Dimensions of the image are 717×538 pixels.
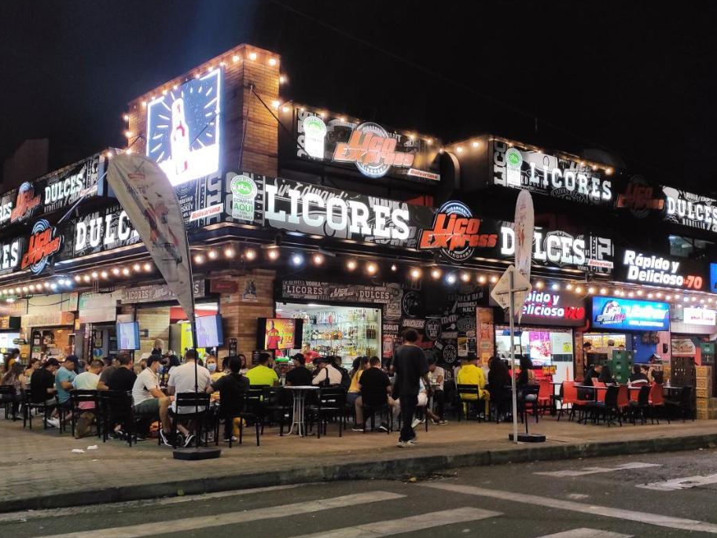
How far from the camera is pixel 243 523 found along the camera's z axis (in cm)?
632

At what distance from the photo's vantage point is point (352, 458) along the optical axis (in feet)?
31.6

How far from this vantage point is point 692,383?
17.2 m

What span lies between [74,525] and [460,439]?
7.40 m

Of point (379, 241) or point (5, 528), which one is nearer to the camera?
point (5, 528)

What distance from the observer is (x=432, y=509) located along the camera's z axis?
6.92 m

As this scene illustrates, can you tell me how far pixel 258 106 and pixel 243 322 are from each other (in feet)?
15.9

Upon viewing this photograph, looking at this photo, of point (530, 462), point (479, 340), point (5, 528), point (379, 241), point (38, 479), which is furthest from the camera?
point (479, 340)

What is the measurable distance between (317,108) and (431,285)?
5.64 meters

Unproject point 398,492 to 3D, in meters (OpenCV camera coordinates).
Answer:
(0.46, 2.55, 7.93)

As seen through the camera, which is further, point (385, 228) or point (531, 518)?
point (385, 228)

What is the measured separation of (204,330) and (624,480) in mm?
9519

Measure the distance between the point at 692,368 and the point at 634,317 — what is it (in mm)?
5452

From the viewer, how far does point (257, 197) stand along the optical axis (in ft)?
45.4

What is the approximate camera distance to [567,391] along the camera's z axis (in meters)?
16.7

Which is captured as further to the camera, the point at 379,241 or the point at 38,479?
the point at 379,241

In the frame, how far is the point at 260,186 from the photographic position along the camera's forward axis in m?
13.9

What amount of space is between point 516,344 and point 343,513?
14363 millimetres

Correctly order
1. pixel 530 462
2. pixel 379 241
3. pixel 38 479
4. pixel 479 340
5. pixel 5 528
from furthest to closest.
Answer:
pixel 479 340
pixel 379 241
pixel 530 462
pixel 38 479
pixel 5 528

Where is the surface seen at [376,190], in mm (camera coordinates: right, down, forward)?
(482, -2127, 18922)

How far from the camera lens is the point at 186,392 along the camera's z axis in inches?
409

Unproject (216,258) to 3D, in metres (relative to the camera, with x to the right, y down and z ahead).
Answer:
(-3.00, -0.22, 14.70)

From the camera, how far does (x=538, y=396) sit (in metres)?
16.7
